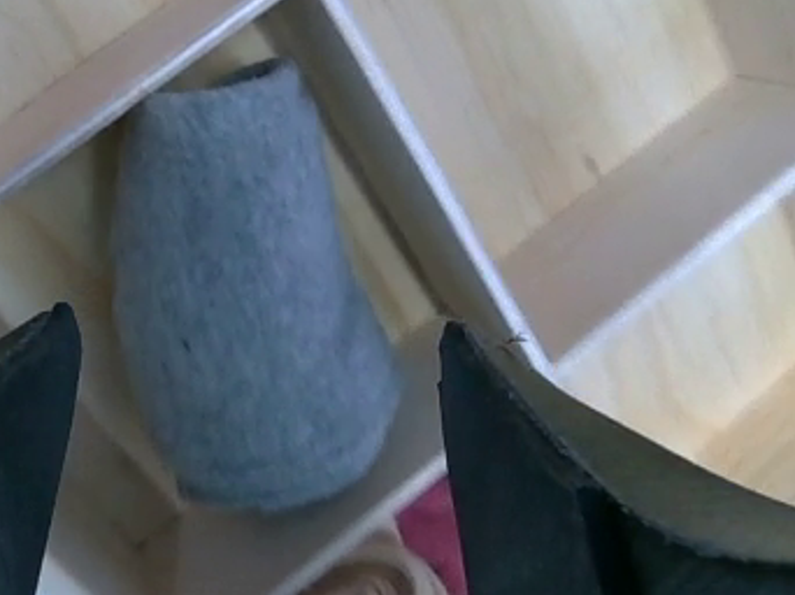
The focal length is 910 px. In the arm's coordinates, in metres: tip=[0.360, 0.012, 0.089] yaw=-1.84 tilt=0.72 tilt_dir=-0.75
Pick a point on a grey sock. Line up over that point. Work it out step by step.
Grey sock: at (245, 289)
Going straight down, the gripper lands at: (221, 298)
Offset right in the picture ≈ 0.004 m
Offset up in the picture ≈ 0.001 m
Picture right, in the arm's axes = (cos(yaw), sin(yaw)) = (cos(-1.84), sin(-1.84)) = (-0.266, -0.964)
Picture up, in the arm's axes = (-sin(yaw), cos(yaw)) = (0.964, -0.266)
Move = offset right × picture right + offset up × picture up = 0.004 × (-0.266, -0.964) + 0.001 × (0.964, -0.266) = (0.000, -0.004) m
New position = tip + move = (0.360, 0.012) + (0.000, -0.004) = (0.360, 0.008) m
Distance to move = √(0.000² + (-0.004)²) = 0.004 m
Already lined up (within 0.02 m)? 0.004 < 0.02, so yes
